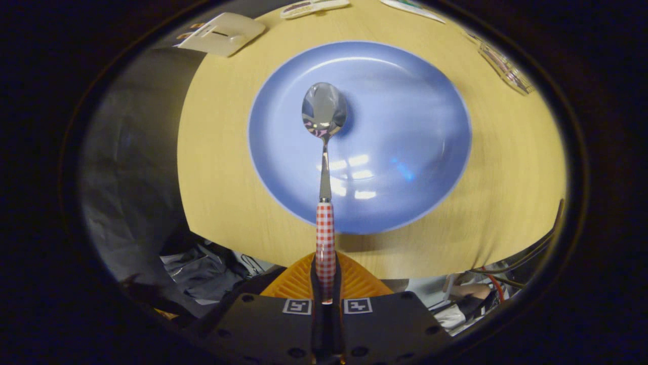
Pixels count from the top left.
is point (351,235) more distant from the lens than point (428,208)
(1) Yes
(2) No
1
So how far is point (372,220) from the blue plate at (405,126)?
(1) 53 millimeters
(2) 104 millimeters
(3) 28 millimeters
2
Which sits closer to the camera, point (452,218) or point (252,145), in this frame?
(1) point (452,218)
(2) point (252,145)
1
